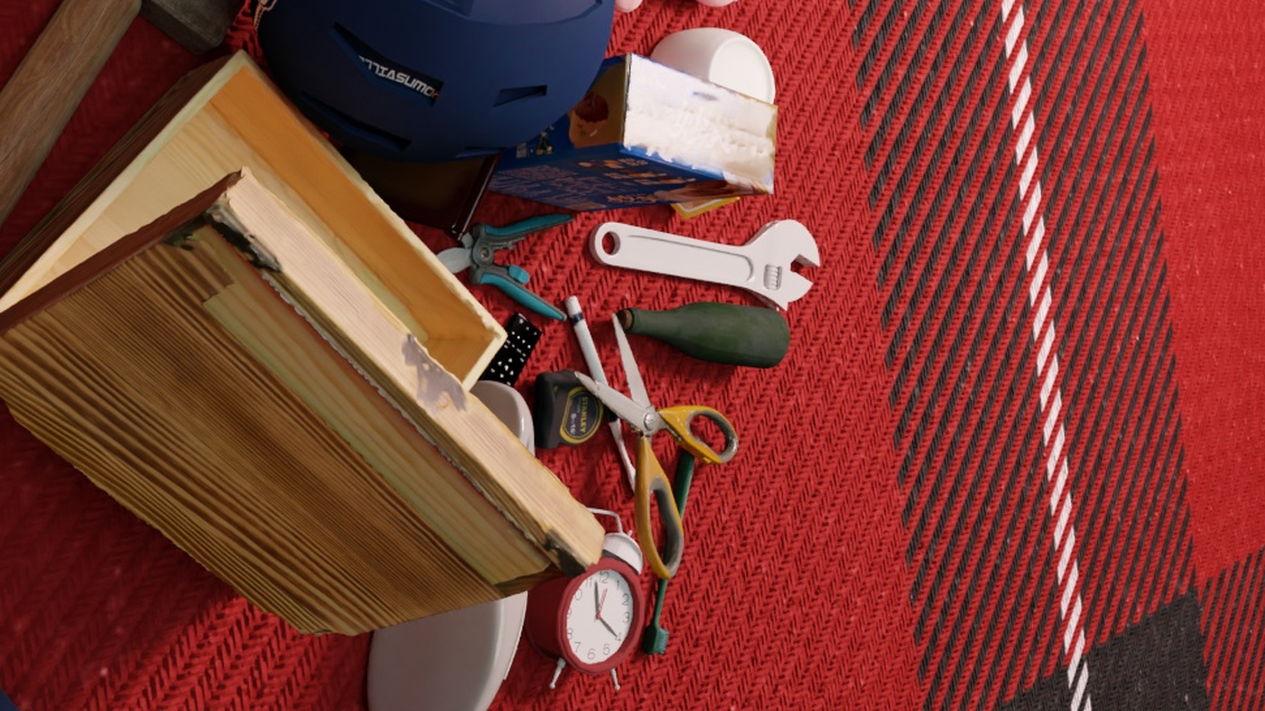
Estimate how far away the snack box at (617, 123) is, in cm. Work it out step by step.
Edge pixels: (491, 178), (775, 152)
Physical span across the view ≈ 21.1 cm
Apparent span = √((775 − 491)² + (178 − 152)²) = 285 px
Focal length ≈ 1200 px
Distance from the camera = focal length × physical span / apparent span = 1200 × 21.1 / 285 = 88.8 cm
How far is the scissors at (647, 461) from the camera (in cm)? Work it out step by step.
Edge pixels: (613, 316), (665, 579)
Physical span across the view ≈ 22.3 cm
Apparent span = √((665 − 613)² + (579 − 316)²) = 268 px
Distance from the camera = focal length × physical span / apparent span = 1200 × 22.3 / 268 = 99.9 cm
